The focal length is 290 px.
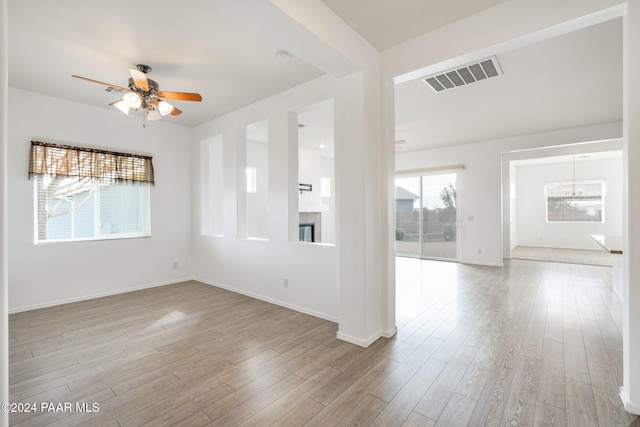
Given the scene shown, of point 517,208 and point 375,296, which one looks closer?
point 375,296

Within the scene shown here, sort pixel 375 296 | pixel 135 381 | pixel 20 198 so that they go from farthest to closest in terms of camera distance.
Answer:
pixel 20 198 > pixel 375 296 > pixel 135 381

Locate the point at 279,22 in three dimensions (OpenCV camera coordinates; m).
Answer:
(-0.27, -1.29, 1.95)

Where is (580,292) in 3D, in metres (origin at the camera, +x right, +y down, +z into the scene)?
(3.84, 1.16, 4.25)

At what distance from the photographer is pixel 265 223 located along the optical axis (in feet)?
21.3

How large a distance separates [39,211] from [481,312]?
5799mm

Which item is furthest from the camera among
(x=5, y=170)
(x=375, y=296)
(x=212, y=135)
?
(x=212, y=135)

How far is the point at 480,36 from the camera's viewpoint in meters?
2.23

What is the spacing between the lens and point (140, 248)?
15.4 ft

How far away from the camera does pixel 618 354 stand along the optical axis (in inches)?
95.4

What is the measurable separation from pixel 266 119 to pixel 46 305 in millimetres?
3817

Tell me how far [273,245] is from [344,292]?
56.1 inches

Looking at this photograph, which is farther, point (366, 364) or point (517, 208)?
point (517, 208)

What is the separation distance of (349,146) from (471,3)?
1.38 meters

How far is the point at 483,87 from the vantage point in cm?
362

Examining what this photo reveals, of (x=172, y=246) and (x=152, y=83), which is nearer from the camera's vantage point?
(x=152, y=83)

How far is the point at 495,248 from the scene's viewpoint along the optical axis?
20.8 ft

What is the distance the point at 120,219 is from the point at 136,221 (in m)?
0.23

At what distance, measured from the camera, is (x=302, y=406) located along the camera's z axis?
1825 millimetres

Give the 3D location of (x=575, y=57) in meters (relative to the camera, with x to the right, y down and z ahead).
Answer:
(2.60, -1.59, 2.93)

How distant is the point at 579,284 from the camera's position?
15.4ft

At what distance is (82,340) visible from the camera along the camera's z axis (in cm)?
282

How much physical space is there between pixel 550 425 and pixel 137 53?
4303 mm
